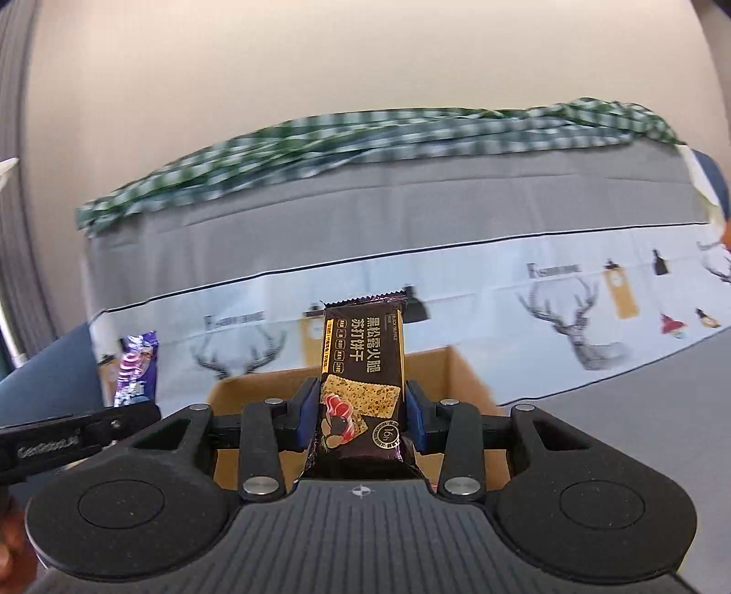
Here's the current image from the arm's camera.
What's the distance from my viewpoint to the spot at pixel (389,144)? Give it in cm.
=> 58.0
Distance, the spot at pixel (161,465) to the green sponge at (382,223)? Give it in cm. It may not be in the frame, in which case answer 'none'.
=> none
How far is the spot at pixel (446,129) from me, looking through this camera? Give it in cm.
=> 58.1
